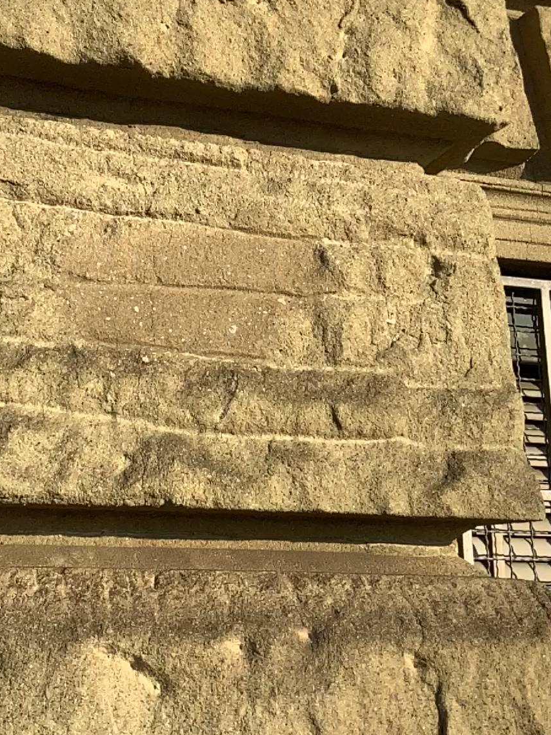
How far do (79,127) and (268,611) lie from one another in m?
0.58

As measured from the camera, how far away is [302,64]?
127cm

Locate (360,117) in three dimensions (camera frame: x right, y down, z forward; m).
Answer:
(0.11, -0.33, 1.35)

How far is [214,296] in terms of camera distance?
1174 mm

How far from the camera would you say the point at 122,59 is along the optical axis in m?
1.18

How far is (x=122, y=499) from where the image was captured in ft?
3.49

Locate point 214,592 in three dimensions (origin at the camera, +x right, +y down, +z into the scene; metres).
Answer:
(-0.06, 0.23, 1.09)

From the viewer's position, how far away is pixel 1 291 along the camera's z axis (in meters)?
1.08

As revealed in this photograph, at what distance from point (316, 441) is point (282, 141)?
0.41 meters

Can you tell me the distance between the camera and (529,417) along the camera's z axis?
6.62 feet

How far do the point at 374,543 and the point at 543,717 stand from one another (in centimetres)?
26

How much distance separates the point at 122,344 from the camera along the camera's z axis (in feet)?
3.64

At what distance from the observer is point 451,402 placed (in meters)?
1.25

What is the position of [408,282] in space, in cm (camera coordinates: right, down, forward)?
(16, -11, 128)

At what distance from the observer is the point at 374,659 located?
1.11 meters

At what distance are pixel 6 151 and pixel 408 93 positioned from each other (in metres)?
0.52
